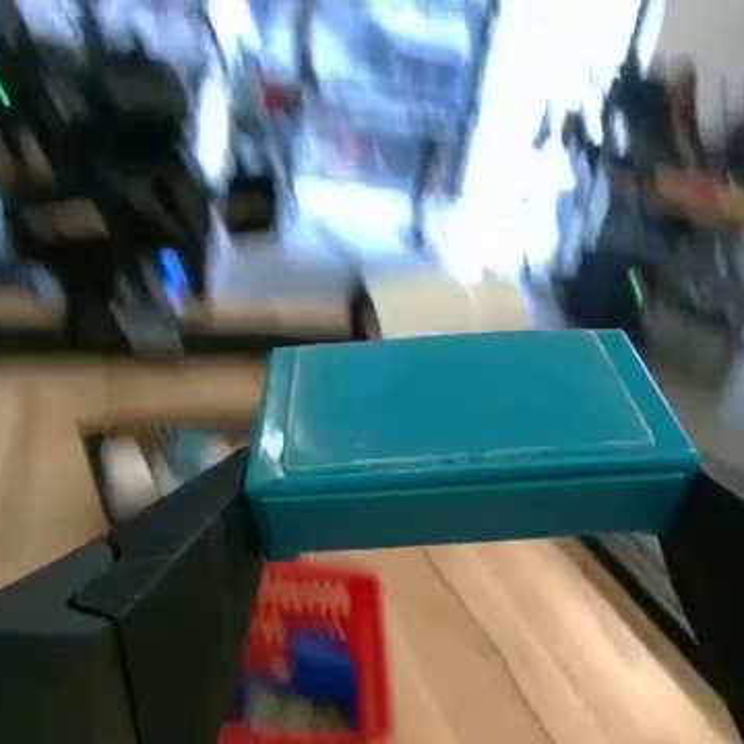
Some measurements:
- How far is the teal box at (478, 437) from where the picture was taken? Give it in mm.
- The depth is 97mm.
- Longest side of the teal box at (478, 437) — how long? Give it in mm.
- close to 62mm
